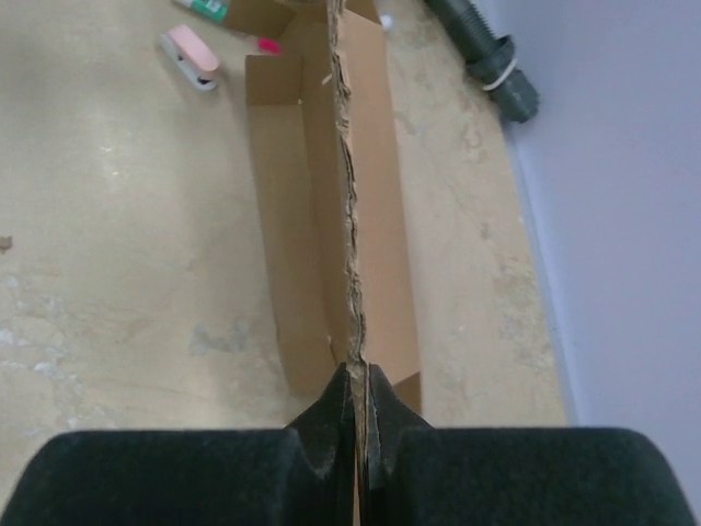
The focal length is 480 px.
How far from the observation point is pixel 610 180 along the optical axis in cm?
58.1

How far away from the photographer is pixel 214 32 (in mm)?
520

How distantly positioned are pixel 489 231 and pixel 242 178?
1.091 ft

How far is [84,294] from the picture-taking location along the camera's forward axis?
1.459 ft

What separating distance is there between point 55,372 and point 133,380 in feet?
0.212

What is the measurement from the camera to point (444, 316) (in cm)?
59.8

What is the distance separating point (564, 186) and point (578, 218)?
0.048m

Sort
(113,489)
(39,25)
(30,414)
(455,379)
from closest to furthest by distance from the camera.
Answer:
(113,489), (30,414), (39,25), (455,379)

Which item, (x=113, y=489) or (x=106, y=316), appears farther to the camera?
(x=106, y=316)

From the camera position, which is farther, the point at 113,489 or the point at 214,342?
the point at 214,342

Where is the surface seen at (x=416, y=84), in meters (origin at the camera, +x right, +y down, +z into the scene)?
(0.087, -0.232, 0.620)

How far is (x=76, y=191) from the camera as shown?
1.482 feet

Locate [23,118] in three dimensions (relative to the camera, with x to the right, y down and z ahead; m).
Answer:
(-0.299, -0.131, 0.441)

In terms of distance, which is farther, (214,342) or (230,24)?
(230,24)

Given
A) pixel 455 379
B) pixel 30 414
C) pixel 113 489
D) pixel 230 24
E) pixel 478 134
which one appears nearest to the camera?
pixel 113 489

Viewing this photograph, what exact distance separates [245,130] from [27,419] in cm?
34.2

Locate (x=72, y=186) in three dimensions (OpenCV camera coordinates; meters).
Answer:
(-0.260, -0.071, 0.451)

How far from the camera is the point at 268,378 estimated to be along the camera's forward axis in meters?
0.502

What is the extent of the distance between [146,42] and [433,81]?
0.349 m

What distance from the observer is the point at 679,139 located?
50.0 centimetres

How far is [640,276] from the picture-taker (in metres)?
0.568

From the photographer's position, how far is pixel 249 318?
501 millimetres

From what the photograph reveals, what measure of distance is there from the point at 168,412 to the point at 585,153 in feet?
1.890
